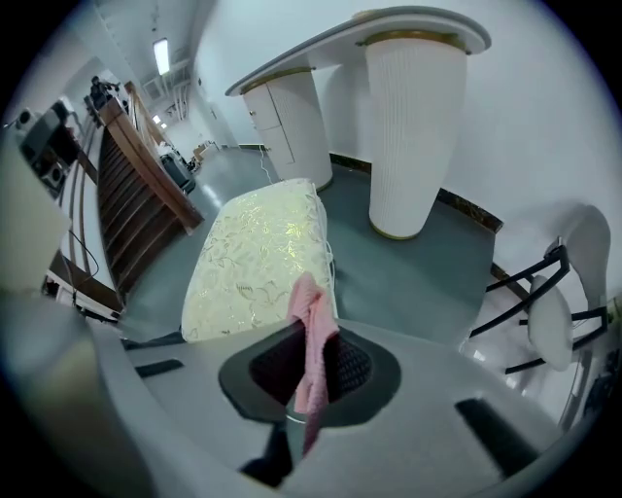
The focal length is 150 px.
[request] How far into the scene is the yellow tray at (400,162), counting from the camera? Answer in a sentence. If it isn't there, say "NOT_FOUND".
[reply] NOT_FOUND
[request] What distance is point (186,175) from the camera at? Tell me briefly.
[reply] Looks like 184 cm.
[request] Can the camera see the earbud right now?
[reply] Nope.
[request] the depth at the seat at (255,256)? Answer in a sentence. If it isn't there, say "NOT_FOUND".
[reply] The camera is 22 cm from the seat at (255,256).
